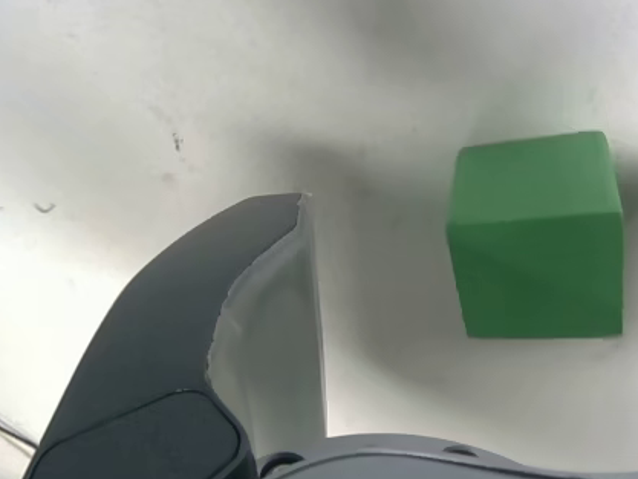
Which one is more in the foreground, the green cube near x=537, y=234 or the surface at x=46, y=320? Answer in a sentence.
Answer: Of the surface at x=46, y=320 and the green cube near x=537, y=234, the one nearer the lens is the green cube near x=537, y=234.
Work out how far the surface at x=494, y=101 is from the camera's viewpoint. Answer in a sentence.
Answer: Looking through the camera, the surface at x=494, y=101 is about 16.6 centimetres away.
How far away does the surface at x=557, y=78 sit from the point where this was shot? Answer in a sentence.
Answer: The distance from the camera to the surface at x=557, y=78 is 15.8 centimetres.
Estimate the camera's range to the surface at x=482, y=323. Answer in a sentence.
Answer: From the viewpoint of this photo, the surface at x=482, y=323 is 16.2 centimetres away.
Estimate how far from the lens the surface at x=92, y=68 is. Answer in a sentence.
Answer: The camera is separated from the surface at x=92, y=68 by 19.2 centimetres.
